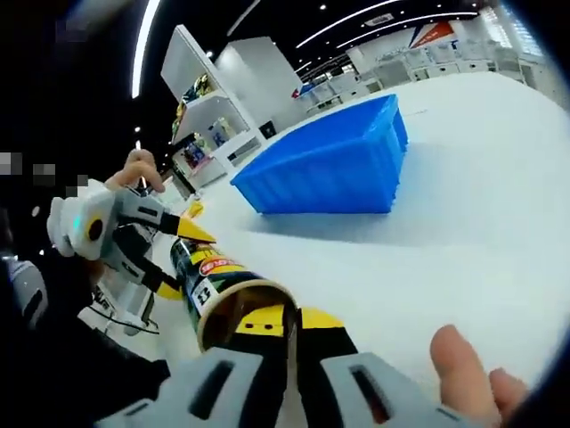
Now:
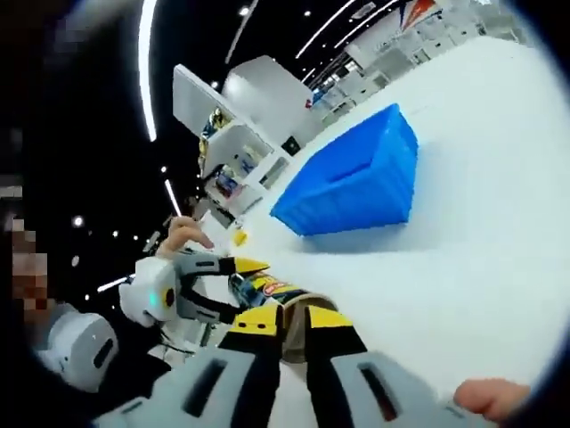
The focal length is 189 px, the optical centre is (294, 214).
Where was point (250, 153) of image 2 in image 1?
[225, 127]
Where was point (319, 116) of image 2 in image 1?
[303, 107]
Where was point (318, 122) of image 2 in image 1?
[301, 112]
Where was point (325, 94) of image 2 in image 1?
[315, 86]
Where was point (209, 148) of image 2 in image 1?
[186, 114]
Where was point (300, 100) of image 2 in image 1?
[289, 87]
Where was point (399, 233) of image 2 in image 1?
[378, 224]
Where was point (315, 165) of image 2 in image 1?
[292, 139]
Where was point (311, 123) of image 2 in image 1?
[294, 112]
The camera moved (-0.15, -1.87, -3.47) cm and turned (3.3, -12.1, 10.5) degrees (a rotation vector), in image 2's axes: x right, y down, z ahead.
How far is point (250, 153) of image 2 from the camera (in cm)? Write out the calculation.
Match in image 1: (225, 127)
Lens distortion: too large to triangulate
Depth by eye ≈ 131.3 cm
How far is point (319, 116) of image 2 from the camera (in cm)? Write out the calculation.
Match in image 1: (303, 107)
Lens distortion: too large to triangulate
Depth by eye ≈ 258.4 cm
